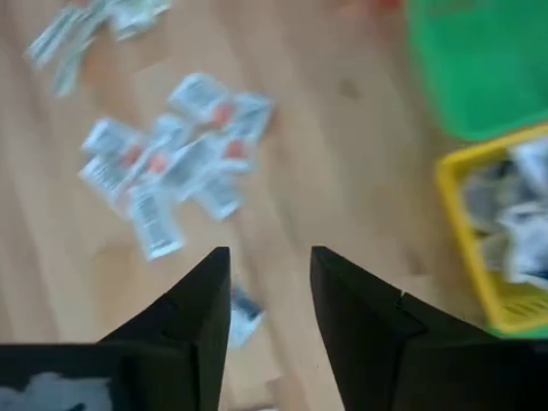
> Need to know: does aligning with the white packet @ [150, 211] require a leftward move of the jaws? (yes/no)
yes
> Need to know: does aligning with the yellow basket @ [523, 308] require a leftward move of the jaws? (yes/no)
no
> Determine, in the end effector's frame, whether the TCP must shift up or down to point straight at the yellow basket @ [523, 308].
Down.
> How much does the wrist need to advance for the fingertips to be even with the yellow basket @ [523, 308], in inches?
5.0 inches.
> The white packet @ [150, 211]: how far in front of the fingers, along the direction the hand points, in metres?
0.201 metres.
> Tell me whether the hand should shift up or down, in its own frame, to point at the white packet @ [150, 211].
Down.
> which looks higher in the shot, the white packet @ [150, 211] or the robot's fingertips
The white packet @ [150, 211].
